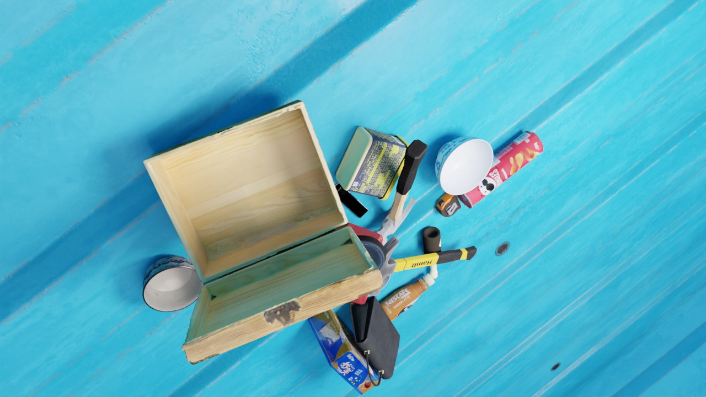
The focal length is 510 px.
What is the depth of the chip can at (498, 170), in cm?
125.4
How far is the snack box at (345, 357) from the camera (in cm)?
131.2
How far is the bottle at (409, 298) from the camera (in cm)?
138.4
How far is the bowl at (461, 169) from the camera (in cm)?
116.9
